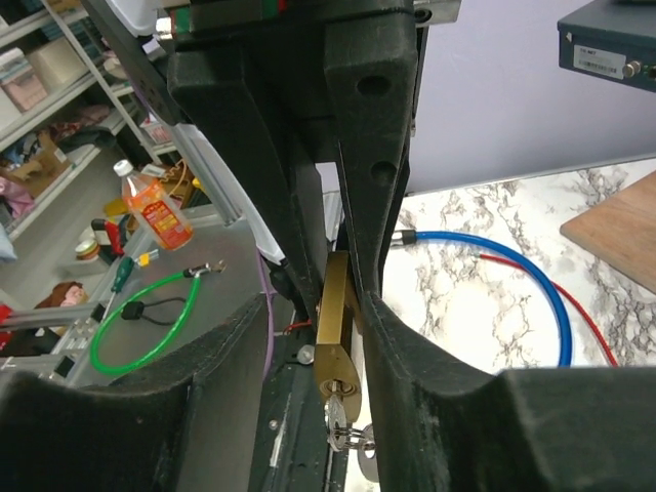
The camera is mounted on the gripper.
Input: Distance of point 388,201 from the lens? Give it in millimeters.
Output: 133mm
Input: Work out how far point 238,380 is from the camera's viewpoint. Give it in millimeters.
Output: 95mm
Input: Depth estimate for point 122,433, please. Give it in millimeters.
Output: 49mm
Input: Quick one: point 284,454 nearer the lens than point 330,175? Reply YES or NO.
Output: YES
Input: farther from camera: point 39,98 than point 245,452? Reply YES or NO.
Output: YES
